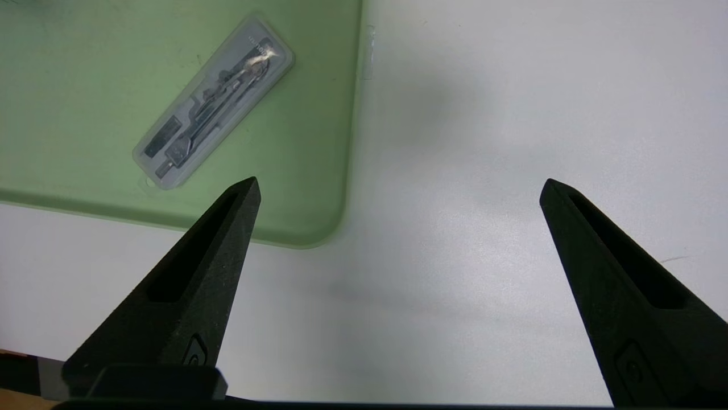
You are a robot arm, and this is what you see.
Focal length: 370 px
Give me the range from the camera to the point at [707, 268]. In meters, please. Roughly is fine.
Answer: 0.22 meters
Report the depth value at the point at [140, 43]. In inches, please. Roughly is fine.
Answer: 9 inches
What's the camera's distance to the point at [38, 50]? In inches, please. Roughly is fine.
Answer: 10 inches
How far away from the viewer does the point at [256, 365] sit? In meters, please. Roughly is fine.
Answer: 0.28 meters
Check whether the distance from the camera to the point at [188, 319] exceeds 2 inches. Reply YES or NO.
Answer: YES
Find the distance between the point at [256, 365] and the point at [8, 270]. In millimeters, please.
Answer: 220 millimeters
